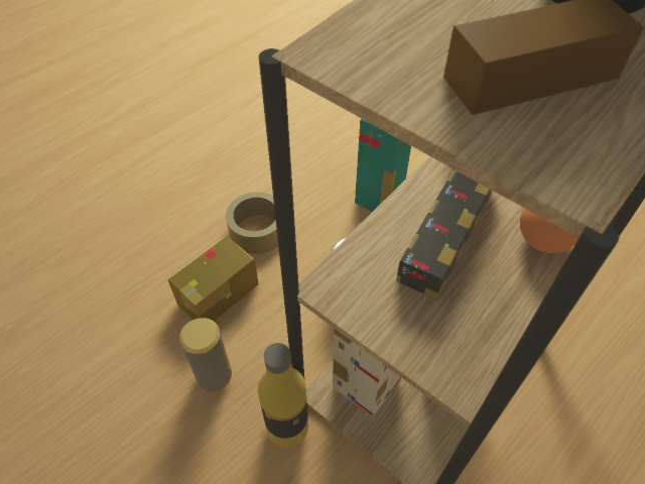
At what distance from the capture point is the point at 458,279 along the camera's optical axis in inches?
24.51

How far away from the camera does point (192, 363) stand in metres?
0.79

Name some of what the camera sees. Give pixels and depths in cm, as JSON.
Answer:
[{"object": "bottle", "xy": [283, 398], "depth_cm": 69.2}, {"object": "box", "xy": [215, 280], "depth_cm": 89.1}, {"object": "block", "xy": [538, 52], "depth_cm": 32.4}]

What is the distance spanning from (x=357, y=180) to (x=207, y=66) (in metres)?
0.53

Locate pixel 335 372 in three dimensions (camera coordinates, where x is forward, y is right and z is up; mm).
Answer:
(809, 18, -182)

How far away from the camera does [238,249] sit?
926mm

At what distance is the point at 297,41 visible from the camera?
1.282ft

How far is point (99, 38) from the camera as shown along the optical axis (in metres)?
1.39

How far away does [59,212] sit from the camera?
1.07 metres

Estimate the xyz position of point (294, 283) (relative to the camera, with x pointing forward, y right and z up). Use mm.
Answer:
(590, -28, -42)

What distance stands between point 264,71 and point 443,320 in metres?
0.33

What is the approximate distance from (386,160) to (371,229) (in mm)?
315

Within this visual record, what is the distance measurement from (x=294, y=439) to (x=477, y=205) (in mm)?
405

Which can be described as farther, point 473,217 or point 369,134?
point 369,134

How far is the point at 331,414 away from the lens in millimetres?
831

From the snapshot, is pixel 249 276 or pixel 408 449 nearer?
pixel 408 449

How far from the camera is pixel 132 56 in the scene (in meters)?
1.35
